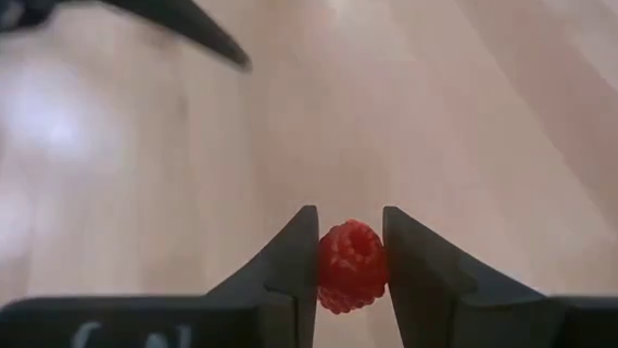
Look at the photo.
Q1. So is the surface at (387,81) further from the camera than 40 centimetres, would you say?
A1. No

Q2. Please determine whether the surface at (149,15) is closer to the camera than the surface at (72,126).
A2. Yes

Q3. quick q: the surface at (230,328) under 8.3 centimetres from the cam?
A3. Yes

